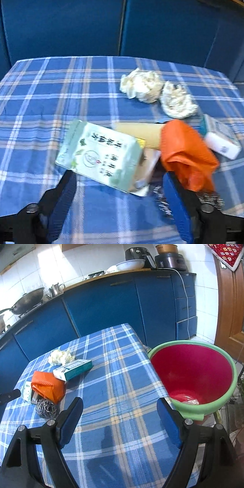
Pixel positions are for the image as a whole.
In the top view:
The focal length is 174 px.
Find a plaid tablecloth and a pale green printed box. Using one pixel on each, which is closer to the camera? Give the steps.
Plaid tablecloth: at (18, 133), depth ≈ 22.5 cm
Pale green printed box: at (98, 154), depth ≈ 17.7 cm
Depths: 17.7 < 22.5
Answer: pale green printed box
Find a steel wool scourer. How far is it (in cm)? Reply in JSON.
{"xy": [160, 202], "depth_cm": 16.7}
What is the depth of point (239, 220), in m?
0.065
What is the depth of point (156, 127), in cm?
22.7
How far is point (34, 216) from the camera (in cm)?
6.7
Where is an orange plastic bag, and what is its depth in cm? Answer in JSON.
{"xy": [186, 152], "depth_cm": 15.4}
